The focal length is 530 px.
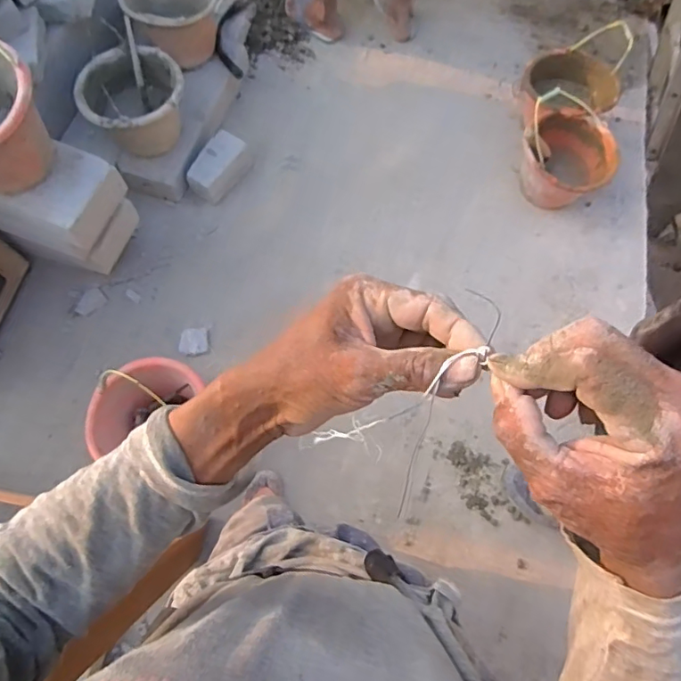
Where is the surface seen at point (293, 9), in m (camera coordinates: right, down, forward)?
(-0.183, -1.294, 2.055)

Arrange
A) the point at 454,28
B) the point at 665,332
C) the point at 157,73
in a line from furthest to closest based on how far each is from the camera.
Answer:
the point at 454,28 > the point at 157,73 > the point at 665,332

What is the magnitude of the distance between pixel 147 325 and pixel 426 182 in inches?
41.09

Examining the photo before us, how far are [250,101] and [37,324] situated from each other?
3.417 feet

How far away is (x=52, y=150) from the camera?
126.2cm

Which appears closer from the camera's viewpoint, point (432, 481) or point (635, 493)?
point (635, 493)

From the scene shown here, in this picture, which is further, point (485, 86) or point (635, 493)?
point (485, 86)

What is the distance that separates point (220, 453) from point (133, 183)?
1.635 metres

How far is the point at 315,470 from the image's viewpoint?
1500mm

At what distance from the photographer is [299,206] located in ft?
5.563

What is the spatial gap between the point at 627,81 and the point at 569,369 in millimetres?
2307

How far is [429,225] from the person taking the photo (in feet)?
5.762

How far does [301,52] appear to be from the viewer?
1989 millimetres

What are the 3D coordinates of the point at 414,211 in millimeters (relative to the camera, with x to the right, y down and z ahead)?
(249, -432, 1761)

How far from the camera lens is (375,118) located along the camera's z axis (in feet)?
6.362

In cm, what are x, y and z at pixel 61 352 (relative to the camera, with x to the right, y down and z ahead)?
(-84.6, 3.6, 159.2)

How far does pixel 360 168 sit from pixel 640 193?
0.962m

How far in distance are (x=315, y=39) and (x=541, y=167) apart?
104.7 centimetres

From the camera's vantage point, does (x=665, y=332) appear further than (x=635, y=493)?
Yes

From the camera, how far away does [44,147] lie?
1207 millimetres

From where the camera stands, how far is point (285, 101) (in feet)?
6.228

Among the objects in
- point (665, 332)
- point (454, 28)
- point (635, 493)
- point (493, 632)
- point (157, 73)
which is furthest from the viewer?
point (454, 28)

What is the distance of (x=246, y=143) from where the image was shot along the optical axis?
1.758 m
